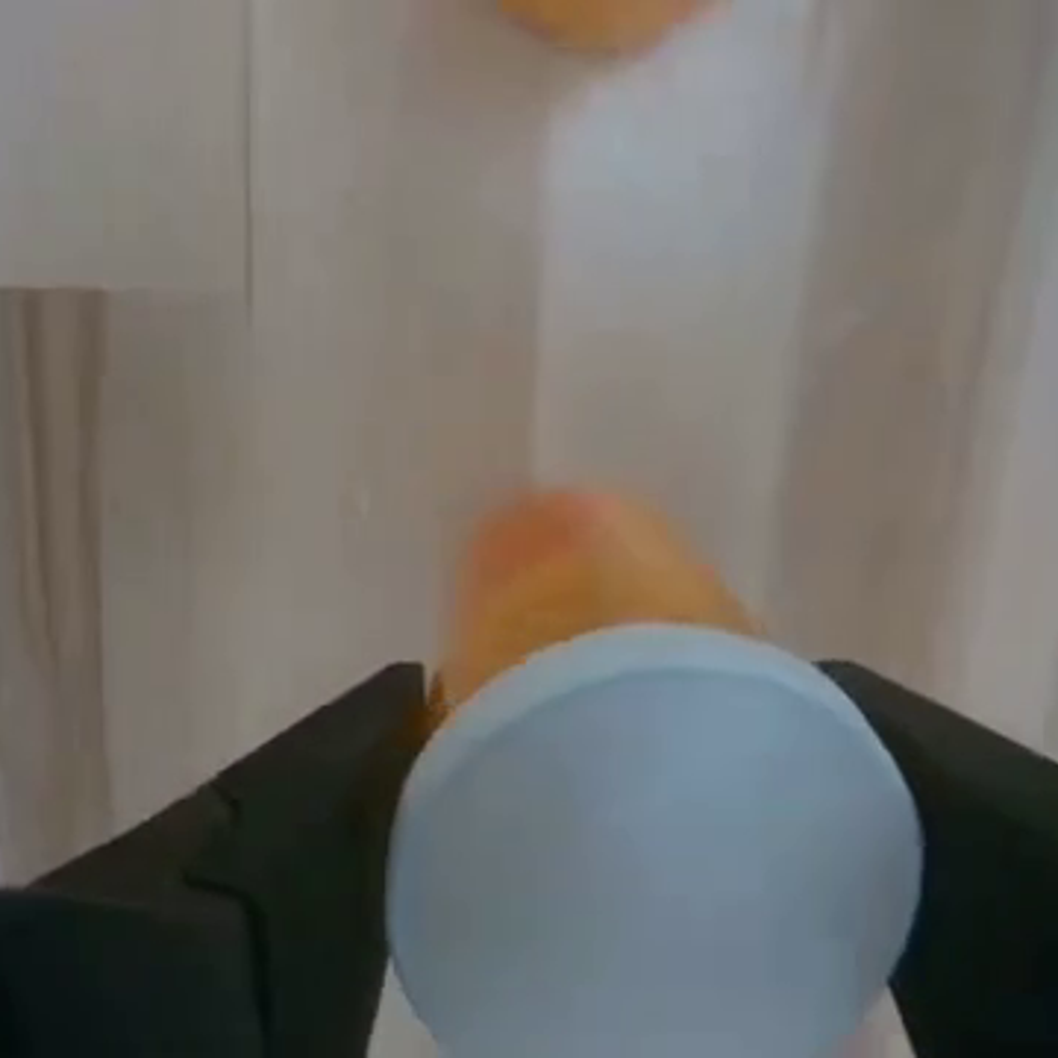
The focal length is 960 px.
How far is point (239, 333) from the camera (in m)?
0.15
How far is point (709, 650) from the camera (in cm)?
8.3
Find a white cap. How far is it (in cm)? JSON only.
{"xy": [653, 850], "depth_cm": 8.5}
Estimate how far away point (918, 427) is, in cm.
17.3
